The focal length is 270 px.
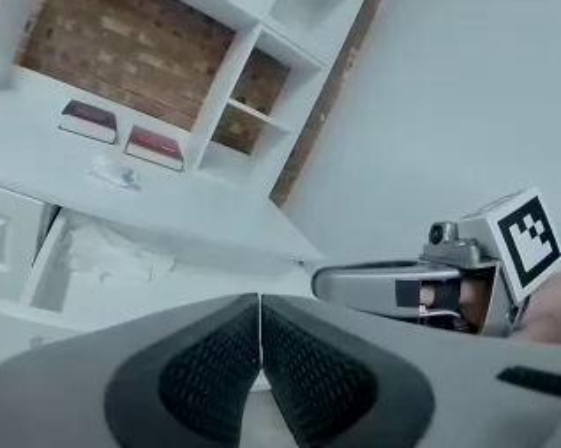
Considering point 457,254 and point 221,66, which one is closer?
point 457,254

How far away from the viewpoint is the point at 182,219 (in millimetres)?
508

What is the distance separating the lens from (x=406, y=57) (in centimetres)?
92.8

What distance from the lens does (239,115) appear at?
3.443 feet

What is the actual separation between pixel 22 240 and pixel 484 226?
60.6 cm

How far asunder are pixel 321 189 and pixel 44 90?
1.180 m

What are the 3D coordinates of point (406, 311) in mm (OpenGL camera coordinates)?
(88, -64, -183)

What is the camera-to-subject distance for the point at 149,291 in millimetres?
473

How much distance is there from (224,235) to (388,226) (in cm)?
65.2

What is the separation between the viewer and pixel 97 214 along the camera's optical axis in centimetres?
38.7

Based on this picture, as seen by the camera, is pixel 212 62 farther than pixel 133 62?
Yes

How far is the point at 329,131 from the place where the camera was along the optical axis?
1227 mm

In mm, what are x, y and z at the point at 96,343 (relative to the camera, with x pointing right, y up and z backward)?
(-52, -37, -67)

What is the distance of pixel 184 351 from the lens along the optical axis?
6.9cm

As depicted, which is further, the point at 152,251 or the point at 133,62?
the point at 133,62

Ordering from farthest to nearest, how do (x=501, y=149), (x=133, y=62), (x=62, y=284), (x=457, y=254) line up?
(x=133, y=62) → (x=501, y=149) → (x=62, y=284) → (x=457, y=254)

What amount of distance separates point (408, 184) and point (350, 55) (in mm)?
731

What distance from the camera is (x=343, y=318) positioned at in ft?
0.310

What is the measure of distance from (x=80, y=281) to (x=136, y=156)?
39.4 cm

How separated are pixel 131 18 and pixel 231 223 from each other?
32.46 inches

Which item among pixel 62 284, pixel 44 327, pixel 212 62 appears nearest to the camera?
pixel 44 327

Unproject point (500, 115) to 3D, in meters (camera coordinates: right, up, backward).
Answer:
(0.702, 0.302, -0.665)

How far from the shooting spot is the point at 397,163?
94.4 cm
